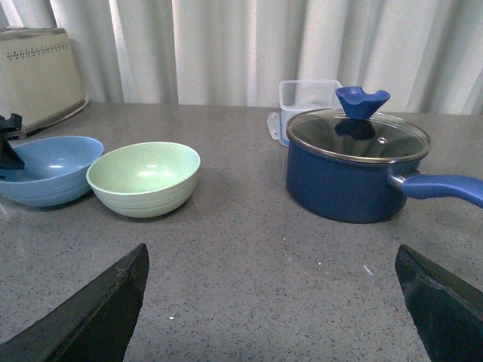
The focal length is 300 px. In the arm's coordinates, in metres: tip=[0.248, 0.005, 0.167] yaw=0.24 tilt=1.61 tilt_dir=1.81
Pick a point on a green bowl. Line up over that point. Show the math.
Green bowl: pixel (141, 180)
Where the gripper would land: below the image
Gap right in the image ≈ -0.155 m
Gap up in the image ≈ 0.302 m
Image right, in the arm's axes = (cos(yaw), sin(yaw)) = (cos(0.24), sin(0.24)) = (0.971, 0.238)
Image up, in the arm's axes = (-sin(yaw), cos(yaw)) = (-0.238, 0.971)
Move = gap right · image right + gap up · image up = -0.155 · (0.971, 0.238) + 0.302 · (-0.238, 0.971) = (-0.222, 0.256) m
New position = tip + move = (0.248, 0.005) + (-0.222, 0.256) = (0.026, 0.261) m
Distance to move = √((-0.222)² + 0.256²) = 0.339 m
Lined up before the move (within 0.02 m)? 0.339 ≥ 0.02, so no
